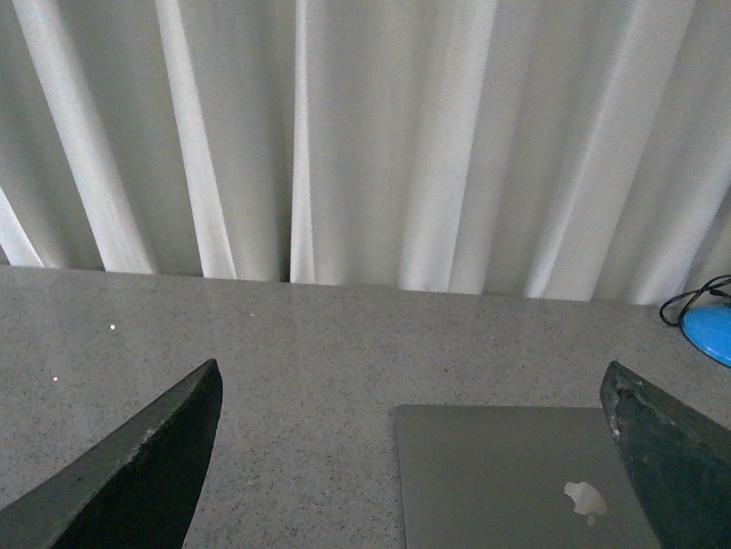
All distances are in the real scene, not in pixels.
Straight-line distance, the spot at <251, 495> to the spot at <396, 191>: 41 centimeters.
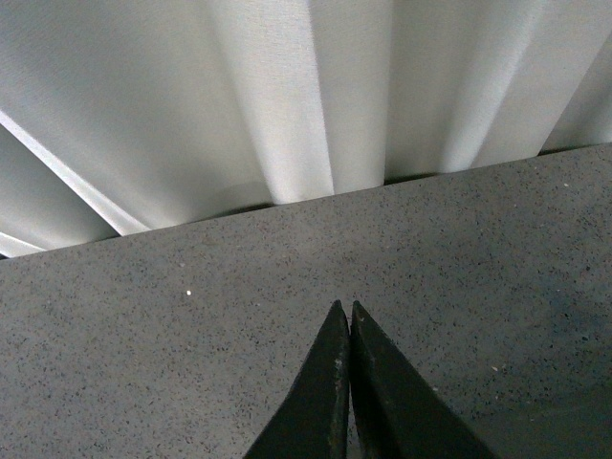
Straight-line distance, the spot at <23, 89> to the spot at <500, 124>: 35 centimeters.
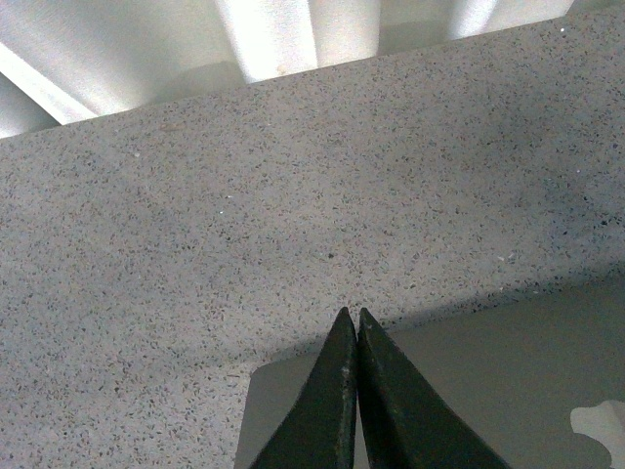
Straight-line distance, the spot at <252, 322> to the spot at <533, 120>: 25 centimeters.
